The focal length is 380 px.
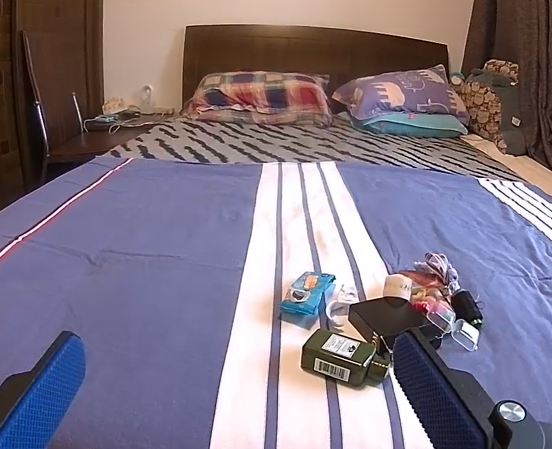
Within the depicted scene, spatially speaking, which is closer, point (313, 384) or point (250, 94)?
point (313, 384)

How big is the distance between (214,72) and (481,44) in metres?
1.533

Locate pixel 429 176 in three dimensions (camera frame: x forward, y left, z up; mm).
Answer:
(1004, -437, 134)

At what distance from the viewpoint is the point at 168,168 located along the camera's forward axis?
952 mm

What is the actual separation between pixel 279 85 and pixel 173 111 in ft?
2.387

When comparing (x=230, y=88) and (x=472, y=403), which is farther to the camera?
(x=230, y=88)

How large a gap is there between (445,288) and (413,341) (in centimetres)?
36.6

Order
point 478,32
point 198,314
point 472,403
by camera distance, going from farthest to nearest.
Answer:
point 478,32, point 198,314, point 472,403

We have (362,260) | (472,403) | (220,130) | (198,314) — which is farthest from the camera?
(220,130)

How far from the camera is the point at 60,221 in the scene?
2.007 ft

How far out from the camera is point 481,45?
175.3cm

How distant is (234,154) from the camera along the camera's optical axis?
3.823ft

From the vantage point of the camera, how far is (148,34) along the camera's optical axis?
1908 mm

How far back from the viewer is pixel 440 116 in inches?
64.27

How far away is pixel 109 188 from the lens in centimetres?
78.4

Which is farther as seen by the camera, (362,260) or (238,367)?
(362,260)

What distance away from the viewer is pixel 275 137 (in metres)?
1.424

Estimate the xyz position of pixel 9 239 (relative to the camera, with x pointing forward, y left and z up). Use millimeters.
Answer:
(524, 448, -25)

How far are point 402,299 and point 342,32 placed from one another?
1.818 m

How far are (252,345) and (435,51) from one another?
2045 millimetres

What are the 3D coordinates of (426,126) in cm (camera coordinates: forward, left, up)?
(160.9, -70.1, 45.0)

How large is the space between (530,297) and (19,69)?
1860 millimetres

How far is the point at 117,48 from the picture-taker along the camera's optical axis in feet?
6.373
